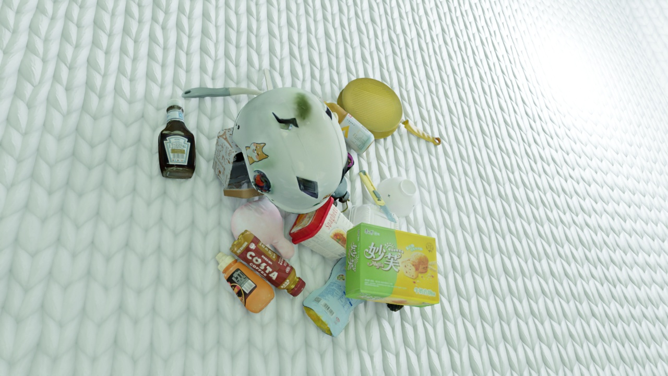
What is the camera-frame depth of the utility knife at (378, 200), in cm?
123.3
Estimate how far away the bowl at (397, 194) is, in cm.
129.5
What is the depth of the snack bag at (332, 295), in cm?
109.3
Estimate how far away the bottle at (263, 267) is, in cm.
101.2
